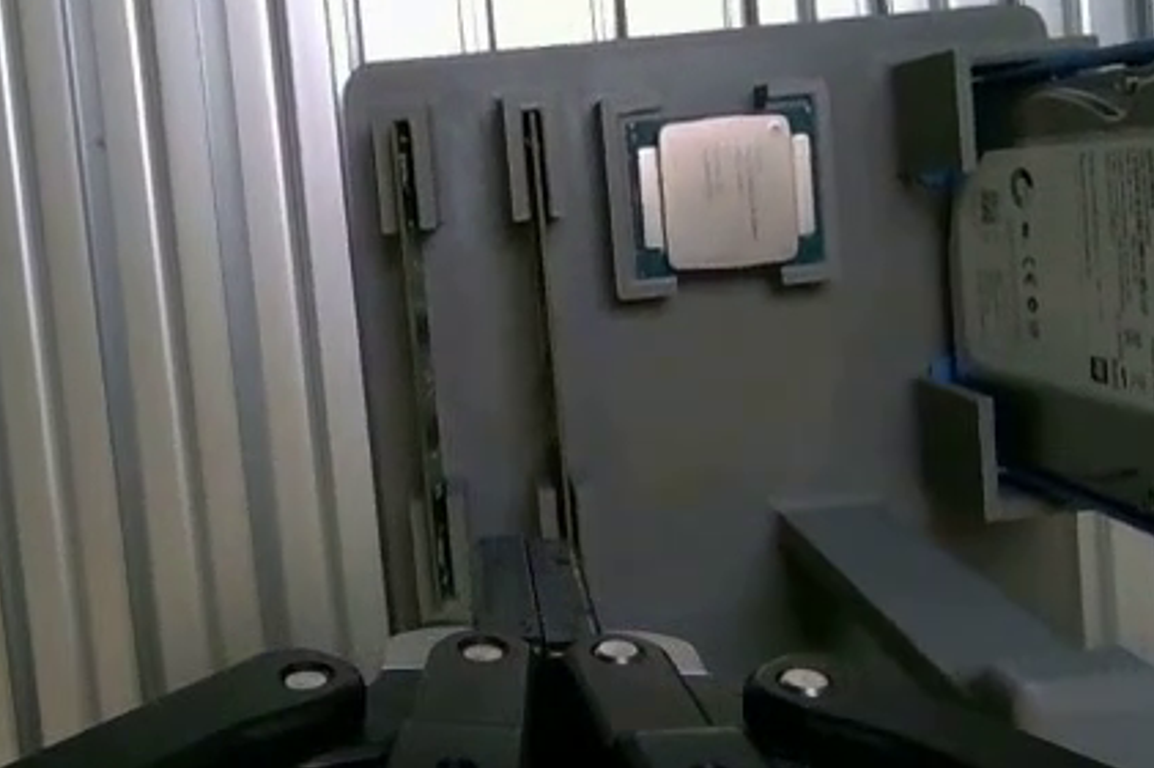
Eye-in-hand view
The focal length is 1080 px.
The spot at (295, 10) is 0.0 in above the work surface.
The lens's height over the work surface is 12.7 in.
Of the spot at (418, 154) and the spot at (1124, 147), the spot at (418, 154) is lower.
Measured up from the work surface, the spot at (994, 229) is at 1.3 in.
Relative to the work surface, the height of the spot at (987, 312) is 1.1 in.
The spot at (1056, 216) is 2.4 in above the work surface.
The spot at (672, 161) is 0.7 in above the work surface.
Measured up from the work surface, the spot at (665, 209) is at 0.7 in.
